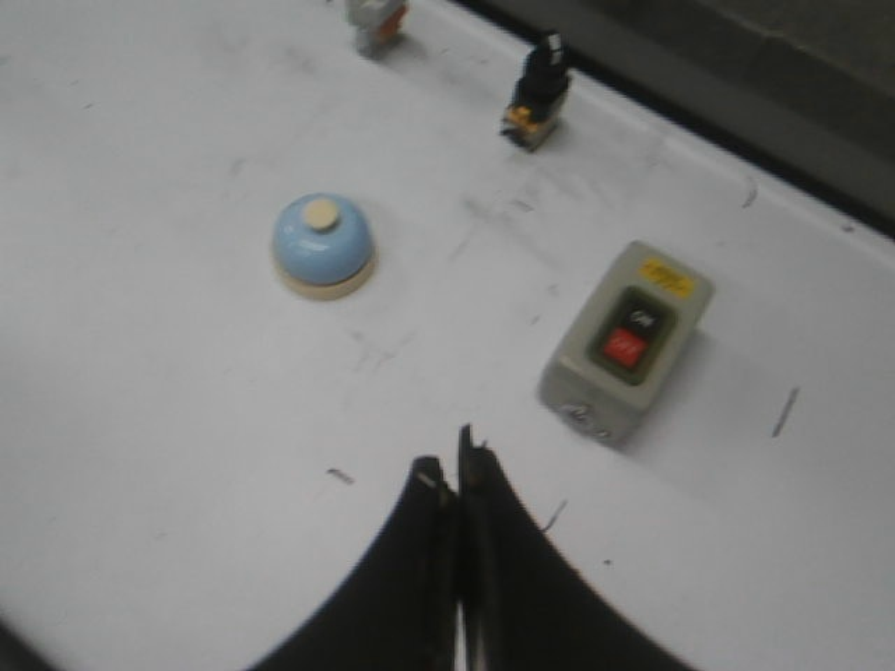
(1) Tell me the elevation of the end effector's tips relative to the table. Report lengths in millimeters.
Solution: I'd estimate 248 millimeters.
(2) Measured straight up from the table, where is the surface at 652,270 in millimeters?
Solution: It's 52 millimeters up.
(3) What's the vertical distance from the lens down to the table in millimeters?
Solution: The camera is at 364 millimeters.
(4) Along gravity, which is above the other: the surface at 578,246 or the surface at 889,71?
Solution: It's the surface at 889,71.
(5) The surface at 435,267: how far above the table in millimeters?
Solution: Its height is 0 millimeters.
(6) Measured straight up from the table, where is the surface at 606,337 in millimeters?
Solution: Its height is 53 millimeters.
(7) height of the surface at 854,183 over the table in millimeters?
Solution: Its height is 21 millimeters.
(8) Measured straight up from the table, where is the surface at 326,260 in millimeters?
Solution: Its height is 29 millimeters.
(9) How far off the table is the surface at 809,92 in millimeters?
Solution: Its height is 79 millimeters.
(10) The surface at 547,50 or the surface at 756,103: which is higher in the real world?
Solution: It's the surface at 547,50.
